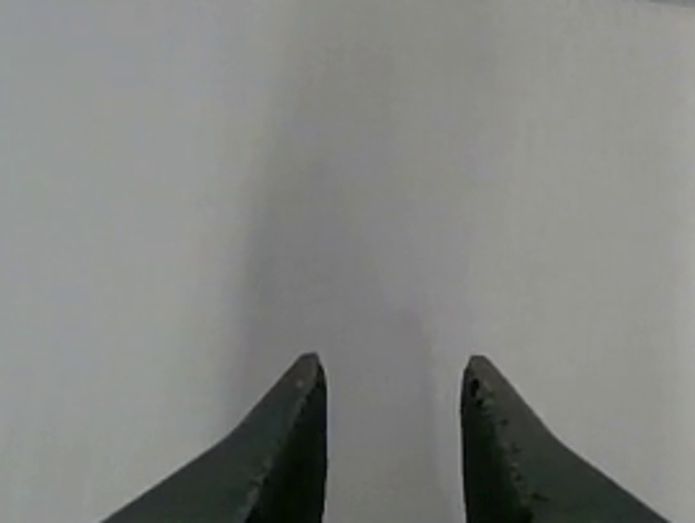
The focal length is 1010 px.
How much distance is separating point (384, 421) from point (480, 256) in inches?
1.62

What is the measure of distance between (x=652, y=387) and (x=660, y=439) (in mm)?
11

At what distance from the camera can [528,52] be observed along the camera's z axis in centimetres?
22.3

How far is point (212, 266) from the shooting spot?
207 millimetres

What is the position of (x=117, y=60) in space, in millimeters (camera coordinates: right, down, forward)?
(-49, -44, 218)

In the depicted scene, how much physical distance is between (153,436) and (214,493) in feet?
0.33

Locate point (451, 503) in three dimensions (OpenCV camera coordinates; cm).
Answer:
(2.1, 4.9, 19.5)

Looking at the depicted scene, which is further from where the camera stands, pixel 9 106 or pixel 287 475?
pixel 9 106

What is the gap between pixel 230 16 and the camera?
0.727 ft

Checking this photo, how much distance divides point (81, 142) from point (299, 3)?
0.06 meters

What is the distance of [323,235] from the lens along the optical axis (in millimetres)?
210

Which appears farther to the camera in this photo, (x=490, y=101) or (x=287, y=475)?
(x=490, y=101)

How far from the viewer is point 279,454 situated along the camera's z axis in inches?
4.51

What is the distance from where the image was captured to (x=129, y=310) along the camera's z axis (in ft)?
0.67

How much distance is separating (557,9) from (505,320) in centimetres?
7.4

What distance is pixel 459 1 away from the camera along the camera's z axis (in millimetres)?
225

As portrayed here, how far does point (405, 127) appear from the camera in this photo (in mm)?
218

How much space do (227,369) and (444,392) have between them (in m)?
0.04

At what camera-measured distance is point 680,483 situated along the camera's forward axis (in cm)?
19.9

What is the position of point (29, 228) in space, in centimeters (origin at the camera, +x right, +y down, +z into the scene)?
(-6.5, -0.7, 20.7)
